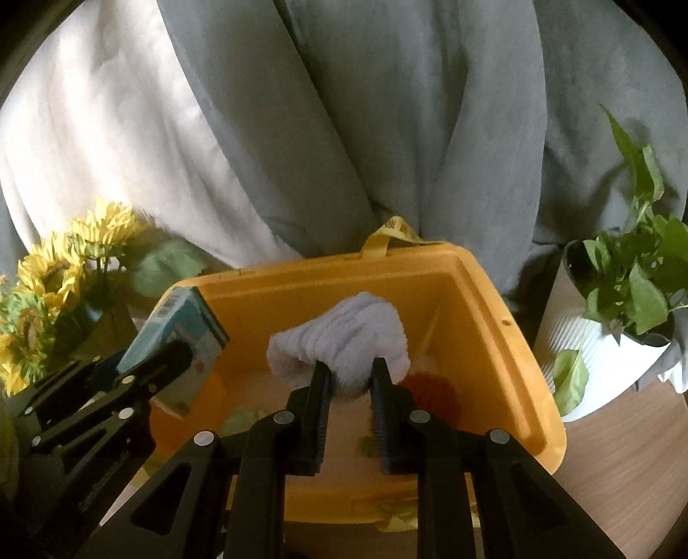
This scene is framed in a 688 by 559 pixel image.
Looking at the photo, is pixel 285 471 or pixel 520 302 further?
pixel 520 302

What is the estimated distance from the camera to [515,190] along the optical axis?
0.172 m

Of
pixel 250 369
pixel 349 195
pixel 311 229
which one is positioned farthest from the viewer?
pixel 250 369

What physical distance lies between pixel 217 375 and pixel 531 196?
373mm

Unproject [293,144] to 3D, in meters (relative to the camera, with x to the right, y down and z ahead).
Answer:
(-0.043, -0.120, 0.182)

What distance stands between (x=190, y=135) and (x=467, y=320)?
0.334m

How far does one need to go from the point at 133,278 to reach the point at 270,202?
18.1 centimetres

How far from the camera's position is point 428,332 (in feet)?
0.852

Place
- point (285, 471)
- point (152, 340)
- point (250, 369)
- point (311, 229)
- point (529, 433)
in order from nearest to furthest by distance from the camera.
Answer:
point (285, 471) → point (529, 433) → point (152, 340) → point (311, 229) → point (250, 369)

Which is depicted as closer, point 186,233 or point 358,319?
point 358,319

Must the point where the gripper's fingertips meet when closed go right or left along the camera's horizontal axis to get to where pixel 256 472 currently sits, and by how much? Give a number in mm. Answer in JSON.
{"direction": "left", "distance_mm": 24}

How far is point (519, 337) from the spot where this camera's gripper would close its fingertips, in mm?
103

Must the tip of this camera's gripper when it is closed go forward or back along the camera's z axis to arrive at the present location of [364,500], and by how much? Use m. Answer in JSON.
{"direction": "back", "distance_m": 0.044}

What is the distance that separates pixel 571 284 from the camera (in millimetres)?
146

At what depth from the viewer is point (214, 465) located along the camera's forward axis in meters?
0.055

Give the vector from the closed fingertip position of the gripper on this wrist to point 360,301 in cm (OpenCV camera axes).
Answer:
(0.6, -3.3, 1.1)

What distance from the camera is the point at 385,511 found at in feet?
0.255

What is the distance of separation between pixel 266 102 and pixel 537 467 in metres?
0.244

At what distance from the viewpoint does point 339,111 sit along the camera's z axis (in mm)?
171

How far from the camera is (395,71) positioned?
153mm

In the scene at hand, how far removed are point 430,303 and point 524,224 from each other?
12.1cm

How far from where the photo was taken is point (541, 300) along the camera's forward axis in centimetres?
29.0

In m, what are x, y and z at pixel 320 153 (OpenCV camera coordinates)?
(-0.022, -0.114, 0.189)

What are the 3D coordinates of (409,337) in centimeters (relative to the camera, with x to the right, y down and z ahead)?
(6.3, 4.2, 26.4)

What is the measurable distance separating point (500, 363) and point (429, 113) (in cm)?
20.3

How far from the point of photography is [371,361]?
0.116m
